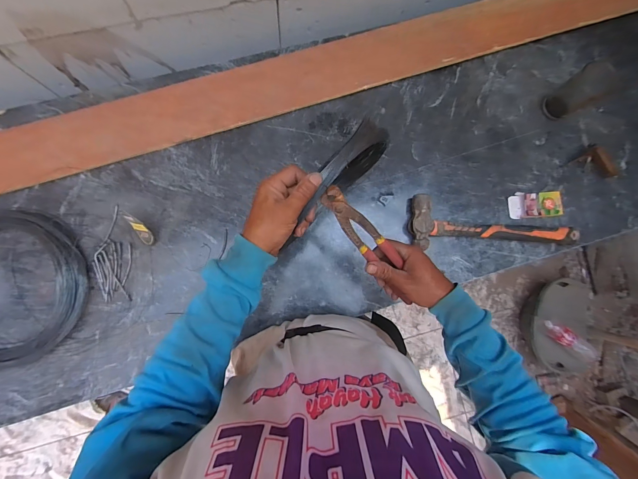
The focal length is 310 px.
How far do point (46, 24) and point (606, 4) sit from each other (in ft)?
3.949

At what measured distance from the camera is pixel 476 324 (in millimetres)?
399

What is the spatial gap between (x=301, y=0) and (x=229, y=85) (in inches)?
10.41

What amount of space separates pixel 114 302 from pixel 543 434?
721mm

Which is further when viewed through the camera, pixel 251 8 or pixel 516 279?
pixel 516 279

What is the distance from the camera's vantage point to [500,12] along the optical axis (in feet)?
2.288

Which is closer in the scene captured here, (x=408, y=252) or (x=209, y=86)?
(x=408, y=252)

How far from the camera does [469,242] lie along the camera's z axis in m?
0.683

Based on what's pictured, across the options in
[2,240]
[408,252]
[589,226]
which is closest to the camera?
[408,252]

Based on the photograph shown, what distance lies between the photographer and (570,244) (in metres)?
0.670

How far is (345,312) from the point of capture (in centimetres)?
65.2

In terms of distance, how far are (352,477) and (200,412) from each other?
21.2 centimetres

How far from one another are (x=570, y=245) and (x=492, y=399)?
474 millimetres

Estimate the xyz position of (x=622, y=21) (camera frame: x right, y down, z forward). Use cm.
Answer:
(73.6, -52.9, 75.7)

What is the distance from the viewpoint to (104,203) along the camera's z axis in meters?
0.642

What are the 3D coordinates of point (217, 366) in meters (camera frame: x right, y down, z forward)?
(-0.122, 0.153, 0.377)

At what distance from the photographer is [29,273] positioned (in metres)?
0.619

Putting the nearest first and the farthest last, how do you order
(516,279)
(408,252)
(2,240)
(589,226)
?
1. (408,252)
2. (2,240)
3. (589,226)
4. (516,279)

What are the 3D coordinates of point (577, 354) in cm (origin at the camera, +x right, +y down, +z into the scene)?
(116.2, 51.9, 140.5)

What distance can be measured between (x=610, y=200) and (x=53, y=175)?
119.2 cm

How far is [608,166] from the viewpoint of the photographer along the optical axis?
68.7 centimetres

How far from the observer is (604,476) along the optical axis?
0.974ft

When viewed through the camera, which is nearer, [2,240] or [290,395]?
[290,395]
